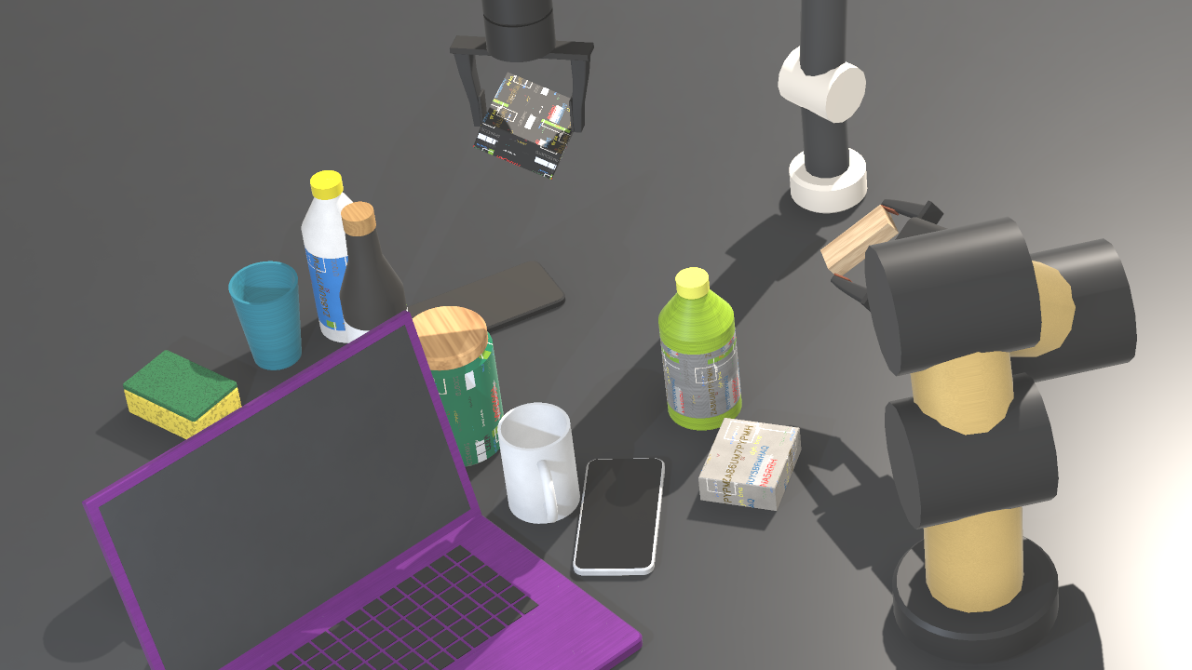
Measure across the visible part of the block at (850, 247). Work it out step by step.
Actual size ≈ 7.5 cm
Opposite edges: (827, 265), (891, 216)
Size in the image = √((891 - 827)² + (265 - 216)²) = 81 px
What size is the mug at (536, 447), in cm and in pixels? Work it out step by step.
Actual size ≈ 11.0 cm
Opposite edges: (530, 403), (547, 522)
Size in the image = √((547 - 530)² + (522 - 403)²) = 120 px
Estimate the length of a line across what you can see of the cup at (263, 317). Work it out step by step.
Actual size ≈ 5.7 cm
Opposite edges: (242, 325), (298, 305)
Size in the image = √((298 - 242)² + (325 - 305)²) = 59 px
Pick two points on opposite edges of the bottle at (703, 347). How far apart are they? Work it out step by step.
Actual size ≈ 6.7 cm
Opposite edges: (662, 352), (735, 344)
Size in the image = √((735 - 662)² + (352 - 344)²) = 73 px
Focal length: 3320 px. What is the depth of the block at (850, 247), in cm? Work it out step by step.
Depth = focal length · actual size / size in the image = 3320 · 7.5 / 81 = 307.4 cm
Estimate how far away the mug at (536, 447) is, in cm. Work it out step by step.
Depth = focal length · actual size / size in the image = 3320 · 11.0 / 120 = 304.3 cm
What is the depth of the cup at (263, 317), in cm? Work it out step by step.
Depth = focal length · actual size / size in the image = 3320 · 5.7 / 59 = 320.7 cm
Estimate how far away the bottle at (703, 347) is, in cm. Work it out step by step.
Depth = focal length · actual size / size in the image = 3320 · 6.7 / 73 = 304.7 cm
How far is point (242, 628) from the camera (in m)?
2.885
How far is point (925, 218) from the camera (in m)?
3.003
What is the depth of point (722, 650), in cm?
286.6
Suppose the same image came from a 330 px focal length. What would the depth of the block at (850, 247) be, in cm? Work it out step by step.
Depth = focal length · actual size / size in the image = 330 · 7.5 / 81 = 30.6 cm
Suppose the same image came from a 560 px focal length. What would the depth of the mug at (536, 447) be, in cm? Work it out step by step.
Depth = focal length · actual size / size in the image = 560 · 11.0 / 120 = 51.3 cm
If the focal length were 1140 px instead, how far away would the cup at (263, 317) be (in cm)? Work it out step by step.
Depth = focal length · actual size / size in the image = 1140 · 5.7 / 59 = 110.1 cm
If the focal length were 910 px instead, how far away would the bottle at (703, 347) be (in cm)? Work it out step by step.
Depth = focal length · actual size / size in the image = 910 · 6.7 / 73 = 83.5 cm
